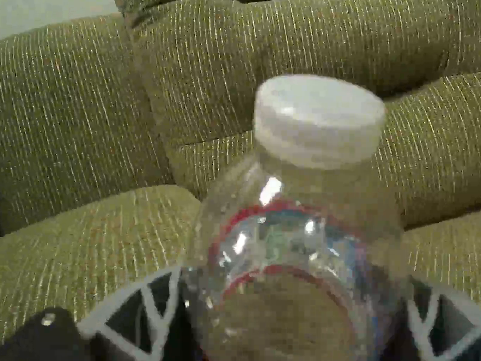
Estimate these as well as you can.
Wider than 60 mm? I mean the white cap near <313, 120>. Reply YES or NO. NO.
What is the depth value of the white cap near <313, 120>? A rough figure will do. 69 mm.
